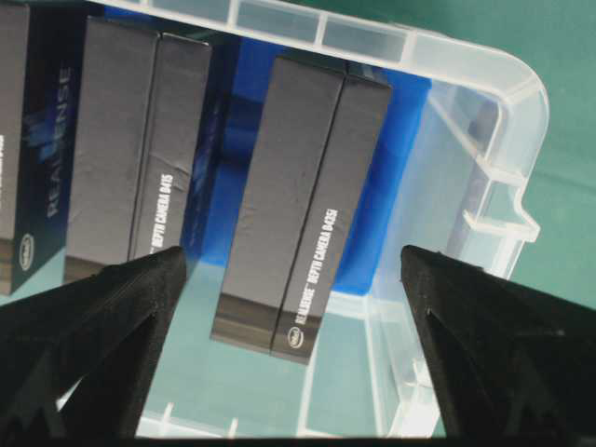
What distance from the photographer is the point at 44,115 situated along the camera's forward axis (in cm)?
30.0

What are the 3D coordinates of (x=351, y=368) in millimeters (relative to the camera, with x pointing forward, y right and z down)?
(332, 32, 74)

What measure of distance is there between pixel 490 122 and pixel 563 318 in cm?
14.4

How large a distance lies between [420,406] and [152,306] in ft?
0.52

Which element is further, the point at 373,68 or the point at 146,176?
the point at 373,68

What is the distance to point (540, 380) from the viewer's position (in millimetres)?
87

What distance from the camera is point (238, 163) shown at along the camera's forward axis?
1.209 ft

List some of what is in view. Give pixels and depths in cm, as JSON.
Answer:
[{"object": "case rim handle", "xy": [504, 84], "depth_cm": 20.7}]

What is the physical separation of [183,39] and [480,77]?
0.405 ft

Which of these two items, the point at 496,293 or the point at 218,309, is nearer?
the point at 496,293

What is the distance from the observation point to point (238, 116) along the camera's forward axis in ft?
1.18

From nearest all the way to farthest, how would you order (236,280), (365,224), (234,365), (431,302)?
(431,302)
(236,280)
(234,365)
(365,224)

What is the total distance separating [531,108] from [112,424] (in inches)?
6.64

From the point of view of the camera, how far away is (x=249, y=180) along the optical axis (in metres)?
0.28

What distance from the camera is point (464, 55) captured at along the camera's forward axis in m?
0.20

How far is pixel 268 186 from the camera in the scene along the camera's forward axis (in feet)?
0.90

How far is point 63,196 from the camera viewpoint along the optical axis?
35.1 centimetres

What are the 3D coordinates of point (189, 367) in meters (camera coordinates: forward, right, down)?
(0.324, -0.056, 0.072)
